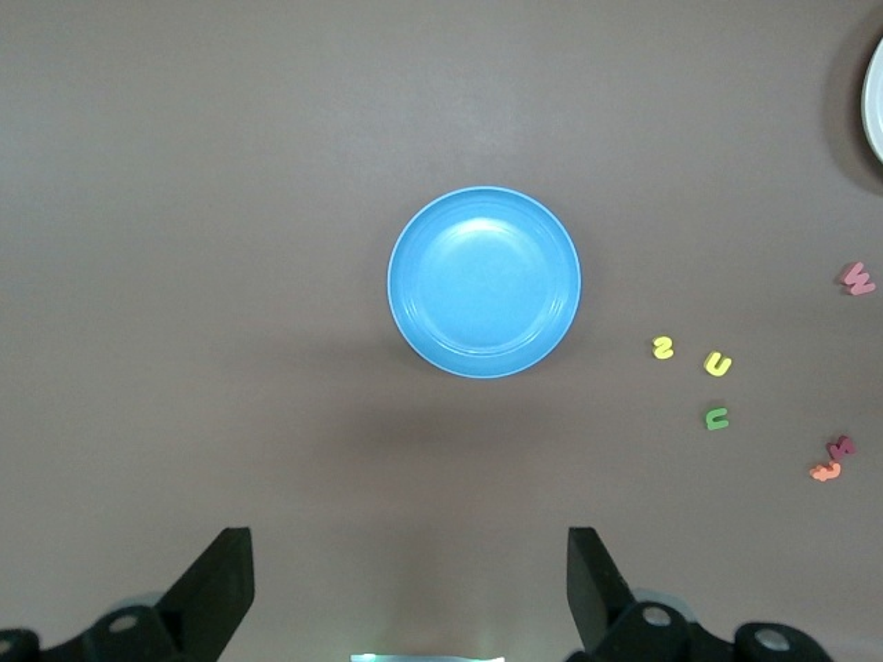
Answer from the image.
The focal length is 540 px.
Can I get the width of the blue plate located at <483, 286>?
0.196 m

